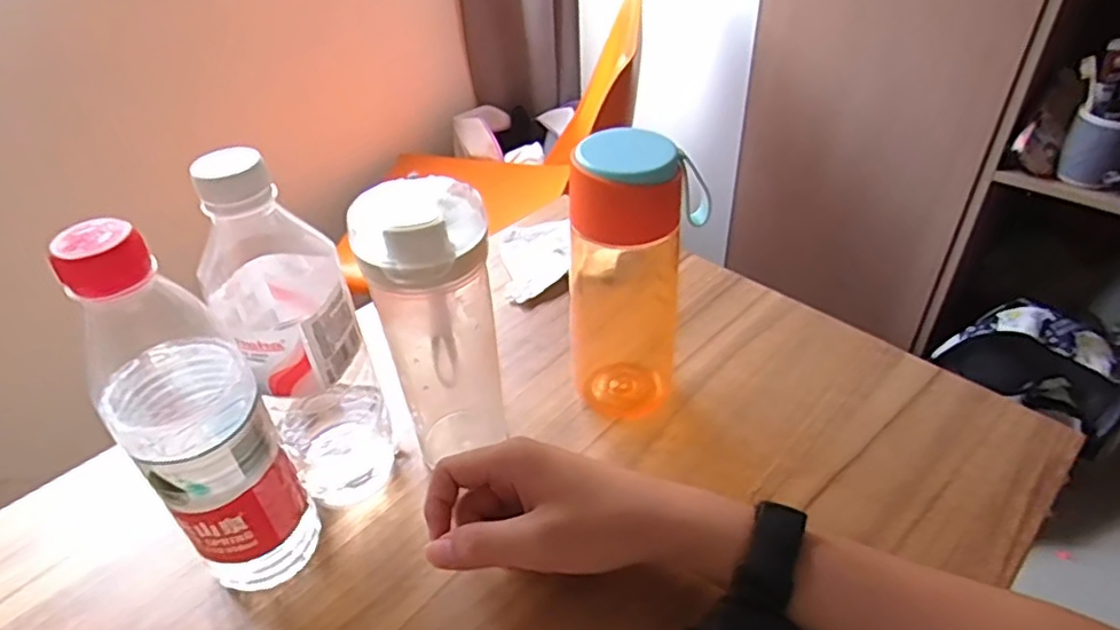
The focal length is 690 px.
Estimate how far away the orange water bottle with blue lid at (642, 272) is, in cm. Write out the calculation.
Endpoints: (639, 128), (639, 416)
Physical span ≈ 18.4 cm
Apparent span = 416 − 128 = 288 px
Distance from the camera = focal length × physical span ÷ apparent span = 690 × 18.4 ÷ 288 = 44.1 cm
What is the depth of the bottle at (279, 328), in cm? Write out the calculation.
Endpoints: (209, 151), (379, 490)
Physical span ≈ 21.3 cm
Apparent span = √((379 − 209)² + (490 − 151)²) = 379 px
Distance from the camera = focal length × physical span ÷ apparent span = 690 × 21.3 ÷ 379 = 38.8 cm
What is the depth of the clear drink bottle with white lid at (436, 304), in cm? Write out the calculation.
Endpoints: (397, 178), (490, 445)
Physical span ≈ 16.7 cm
Apparent span = √((490 − 397)² + (445 − 178)²) = 283 px
Distance from the camera = focal length × physical span ÷ apparent span = 690 × 16.7 ÷ 283 = 40.7 cm
